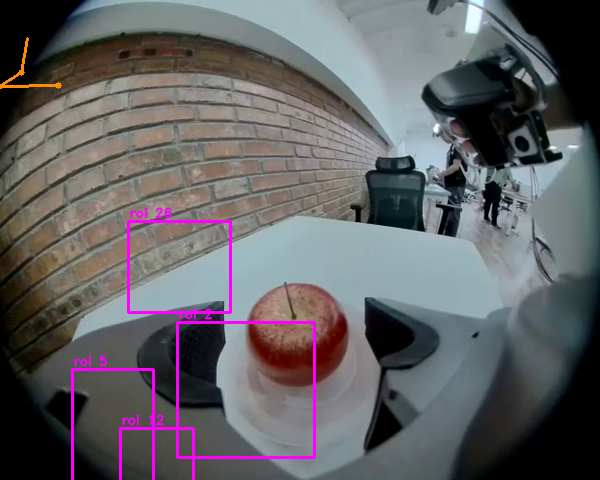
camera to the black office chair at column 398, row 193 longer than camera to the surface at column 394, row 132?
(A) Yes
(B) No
(B) No

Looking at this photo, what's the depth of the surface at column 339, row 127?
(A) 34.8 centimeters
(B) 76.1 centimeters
(B) 76.1 centimeters

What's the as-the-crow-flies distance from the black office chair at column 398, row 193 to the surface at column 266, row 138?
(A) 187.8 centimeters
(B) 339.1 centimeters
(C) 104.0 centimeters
(C) 104.0 centimeters

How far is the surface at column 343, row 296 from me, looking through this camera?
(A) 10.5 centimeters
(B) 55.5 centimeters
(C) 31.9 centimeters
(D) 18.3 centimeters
(D) 18.3 centimeters

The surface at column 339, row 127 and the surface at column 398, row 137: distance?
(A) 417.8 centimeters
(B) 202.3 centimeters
(B) 202.3 centimeters

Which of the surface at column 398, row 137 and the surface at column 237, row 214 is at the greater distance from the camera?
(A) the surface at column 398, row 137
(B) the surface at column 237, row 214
(A) the surface at column 398, row 137

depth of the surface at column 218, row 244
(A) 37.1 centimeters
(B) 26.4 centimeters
(A) 37.1 centimeters

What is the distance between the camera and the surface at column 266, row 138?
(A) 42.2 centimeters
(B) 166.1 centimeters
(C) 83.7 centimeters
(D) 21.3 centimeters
(A) 42.2 centimeters

